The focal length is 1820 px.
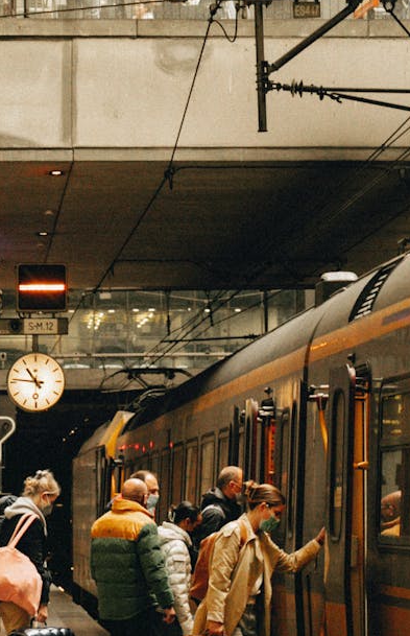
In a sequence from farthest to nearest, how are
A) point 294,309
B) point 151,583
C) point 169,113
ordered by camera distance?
point 294,309
point 169,113
point 151,583

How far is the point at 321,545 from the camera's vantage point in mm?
10921

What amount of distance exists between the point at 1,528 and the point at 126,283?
16400 mm

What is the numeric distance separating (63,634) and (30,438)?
5032cm

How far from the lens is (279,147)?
16.8 m

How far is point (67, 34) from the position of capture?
54.7ft

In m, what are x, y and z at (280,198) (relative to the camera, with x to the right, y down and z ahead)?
(0.83, -1.31, 19.99)

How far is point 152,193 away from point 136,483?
725cm

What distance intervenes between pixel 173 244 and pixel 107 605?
12.4 metres

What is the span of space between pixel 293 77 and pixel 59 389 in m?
8.44

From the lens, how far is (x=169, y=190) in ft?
62.8

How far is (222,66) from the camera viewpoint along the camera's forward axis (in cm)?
1674

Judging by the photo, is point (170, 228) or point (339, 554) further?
point (170, 228)

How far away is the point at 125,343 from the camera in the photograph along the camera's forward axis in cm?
5149

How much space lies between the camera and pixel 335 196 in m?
19.5

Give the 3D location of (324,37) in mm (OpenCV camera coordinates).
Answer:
(1113, -2602, 16747)

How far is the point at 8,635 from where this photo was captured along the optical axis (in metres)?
12.5

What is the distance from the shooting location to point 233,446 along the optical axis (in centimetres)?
1559

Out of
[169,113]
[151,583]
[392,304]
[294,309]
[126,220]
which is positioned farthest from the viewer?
[294,309]

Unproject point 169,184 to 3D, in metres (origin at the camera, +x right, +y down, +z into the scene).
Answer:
(-0.36, -1.35, 18.32)

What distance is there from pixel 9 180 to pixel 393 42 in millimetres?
4036

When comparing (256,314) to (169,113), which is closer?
(169,113)

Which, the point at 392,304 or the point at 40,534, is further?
the point at 40,534
